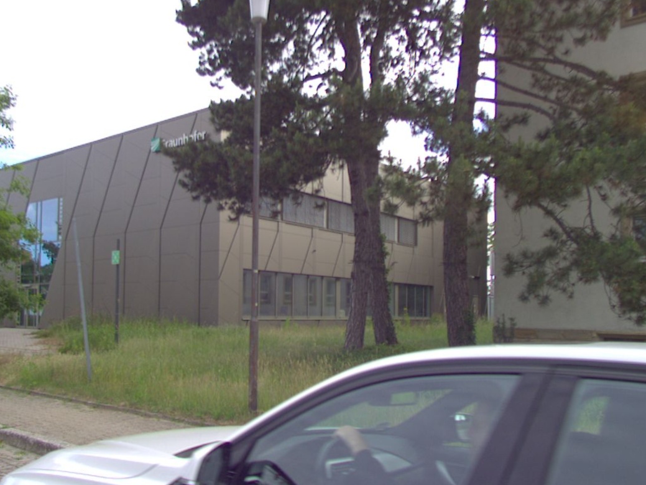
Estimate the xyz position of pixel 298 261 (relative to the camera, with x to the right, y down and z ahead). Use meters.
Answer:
(-1.22, 0.93, 30.78)

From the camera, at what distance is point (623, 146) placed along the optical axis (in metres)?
11.4

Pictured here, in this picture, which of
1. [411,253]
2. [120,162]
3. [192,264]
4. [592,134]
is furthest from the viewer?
[411,253]

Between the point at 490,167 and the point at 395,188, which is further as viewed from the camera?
the point at 490,167

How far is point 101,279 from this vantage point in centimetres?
3110

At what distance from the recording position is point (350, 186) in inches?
635

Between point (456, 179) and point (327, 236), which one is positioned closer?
point (456, 179)

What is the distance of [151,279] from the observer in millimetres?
28669

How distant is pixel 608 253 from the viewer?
10347 mm

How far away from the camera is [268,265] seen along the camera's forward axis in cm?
2877

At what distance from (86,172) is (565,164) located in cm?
2771

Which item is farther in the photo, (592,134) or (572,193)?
(592,134)

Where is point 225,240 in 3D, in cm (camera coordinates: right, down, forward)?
(-422, -11, 2645)

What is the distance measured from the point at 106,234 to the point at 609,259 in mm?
25928

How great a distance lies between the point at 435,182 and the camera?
32.2 ft

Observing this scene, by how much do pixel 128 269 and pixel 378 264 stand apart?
52.7 ft

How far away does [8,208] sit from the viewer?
1692 cm

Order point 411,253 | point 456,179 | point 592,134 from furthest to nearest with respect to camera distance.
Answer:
point 411,253 > point 592,134 > point 456,179

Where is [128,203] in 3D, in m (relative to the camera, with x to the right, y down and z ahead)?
(-9.64, -1.91, 30.19)

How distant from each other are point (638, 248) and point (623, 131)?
239 cm

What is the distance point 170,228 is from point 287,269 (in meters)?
5.89

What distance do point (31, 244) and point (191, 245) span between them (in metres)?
12.2

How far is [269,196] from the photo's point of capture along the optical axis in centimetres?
1216
